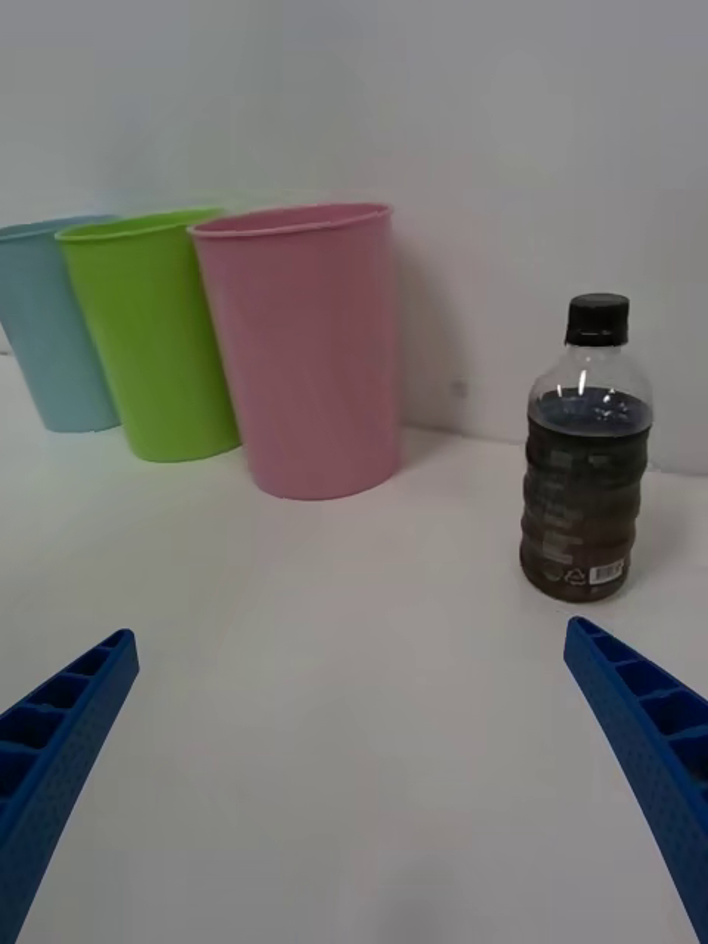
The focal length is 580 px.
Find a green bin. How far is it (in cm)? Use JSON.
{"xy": [143, 300], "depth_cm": 50.3}
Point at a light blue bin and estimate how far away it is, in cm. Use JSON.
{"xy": [40, 313], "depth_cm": 61.4}
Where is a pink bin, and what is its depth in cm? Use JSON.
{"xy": [306, 326], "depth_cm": 42.2}
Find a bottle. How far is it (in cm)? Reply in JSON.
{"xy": [589, 431], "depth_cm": 30.8}
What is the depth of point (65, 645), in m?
0.373
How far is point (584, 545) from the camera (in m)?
0.341
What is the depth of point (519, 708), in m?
0.301
